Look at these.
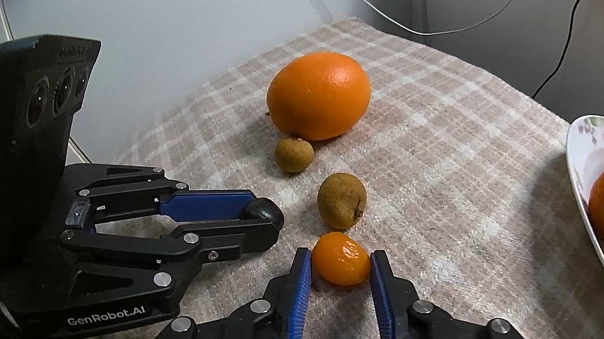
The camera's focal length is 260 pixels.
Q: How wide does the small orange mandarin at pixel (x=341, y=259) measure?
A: Just about 2.8 cm.
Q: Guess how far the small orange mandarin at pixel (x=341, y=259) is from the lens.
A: Looks like 11.2 cm.
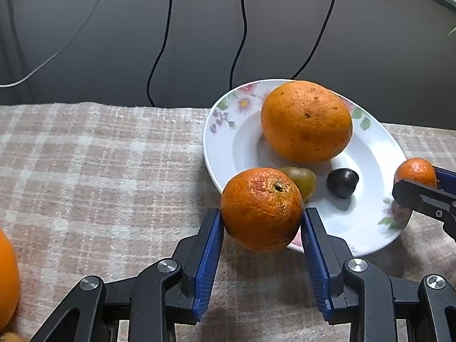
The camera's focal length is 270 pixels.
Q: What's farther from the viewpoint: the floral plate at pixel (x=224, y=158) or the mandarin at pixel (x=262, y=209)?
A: The floral plate, by depth.
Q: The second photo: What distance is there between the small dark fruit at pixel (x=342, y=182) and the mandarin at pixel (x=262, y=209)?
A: Just about 11.3 cm.
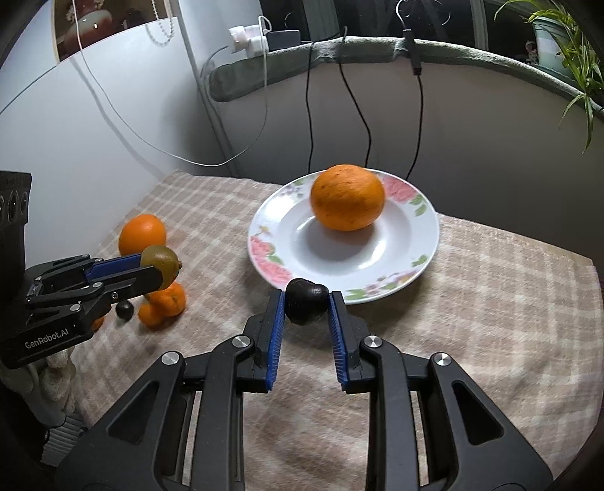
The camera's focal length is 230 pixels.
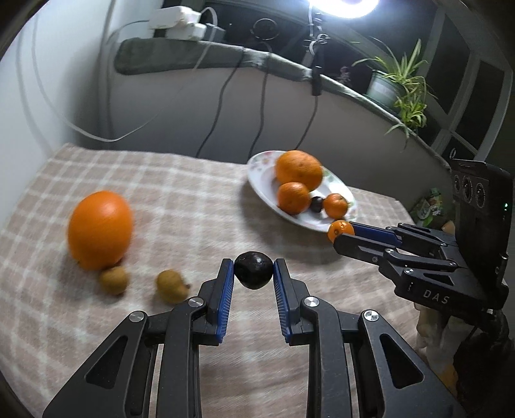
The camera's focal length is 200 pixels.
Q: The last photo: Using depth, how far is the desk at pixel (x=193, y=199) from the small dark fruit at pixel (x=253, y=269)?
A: They're about 15.6 cm apart.
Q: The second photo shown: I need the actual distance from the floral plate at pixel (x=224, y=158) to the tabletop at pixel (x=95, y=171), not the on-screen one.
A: approx 10.2 cm
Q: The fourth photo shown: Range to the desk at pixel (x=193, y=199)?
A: About 23.9 cm from the camera.
